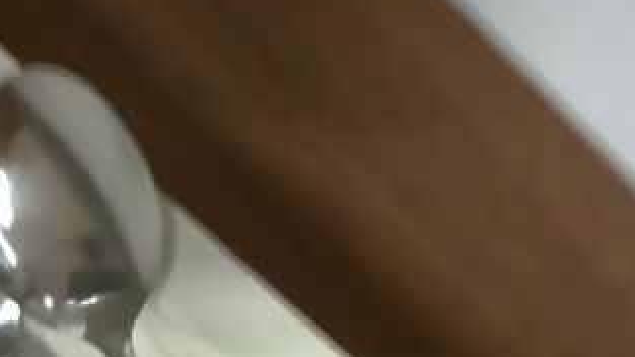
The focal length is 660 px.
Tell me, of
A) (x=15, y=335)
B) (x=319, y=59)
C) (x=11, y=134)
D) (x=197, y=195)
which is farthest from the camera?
(x=319, y=59)

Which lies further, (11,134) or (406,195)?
(406,195)

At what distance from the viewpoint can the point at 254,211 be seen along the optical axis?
0.217m

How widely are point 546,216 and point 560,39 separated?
0.067 m

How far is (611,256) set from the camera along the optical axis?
250mm

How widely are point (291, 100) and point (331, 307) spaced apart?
7.2 centimetres

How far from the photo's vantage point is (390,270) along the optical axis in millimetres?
224

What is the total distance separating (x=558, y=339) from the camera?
23.5 centimetres

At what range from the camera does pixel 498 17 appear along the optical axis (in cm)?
26.1

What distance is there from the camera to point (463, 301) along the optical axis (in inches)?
9.01

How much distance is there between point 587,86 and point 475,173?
5.8 cm

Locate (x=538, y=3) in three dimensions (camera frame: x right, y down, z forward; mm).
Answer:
(82, -65, 250)

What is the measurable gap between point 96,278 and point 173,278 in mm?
18

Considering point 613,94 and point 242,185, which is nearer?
point 242,185

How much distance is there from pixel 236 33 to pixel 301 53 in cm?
2.4

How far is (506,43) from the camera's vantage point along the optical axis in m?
0.264

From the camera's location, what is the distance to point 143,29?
222mm

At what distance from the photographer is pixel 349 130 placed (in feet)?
0.764

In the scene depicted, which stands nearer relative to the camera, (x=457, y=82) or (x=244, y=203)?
(x=244, y=203)

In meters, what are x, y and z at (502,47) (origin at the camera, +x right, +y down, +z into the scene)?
(0.073, -0.052, 0.265)

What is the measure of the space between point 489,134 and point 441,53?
0.119ft

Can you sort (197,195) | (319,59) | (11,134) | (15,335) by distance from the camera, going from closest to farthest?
(11,134), (15,335), (197,195), (319,59)

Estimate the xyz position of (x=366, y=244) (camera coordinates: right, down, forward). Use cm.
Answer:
(1.6, 2.2, 22.4)
